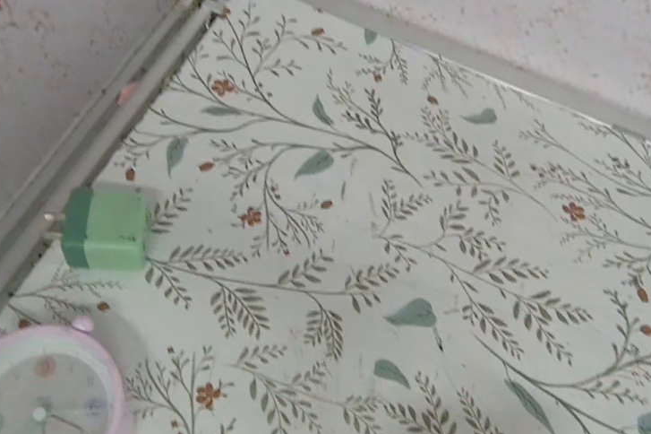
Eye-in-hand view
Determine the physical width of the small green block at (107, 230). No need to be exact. 5 centimeters
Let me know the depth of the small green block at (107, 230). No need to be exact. 35 centimeters
